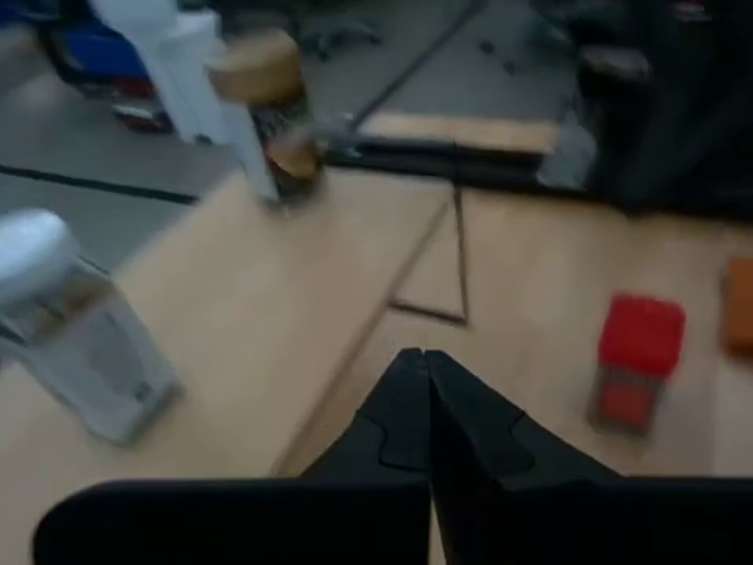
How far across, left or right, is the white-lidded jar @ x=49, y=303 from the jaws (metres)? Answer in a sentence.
In the left-right direction, the white-lidded jar @ x=49, y=303 is displaced from the claw by 0.135 metres left.

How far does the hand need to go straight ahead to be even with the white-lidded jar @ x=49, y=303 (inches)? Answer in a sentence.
For the fingertips to be even with the white-lidded jar @ x=49, y=303, the arm must advance 3.1 inches.

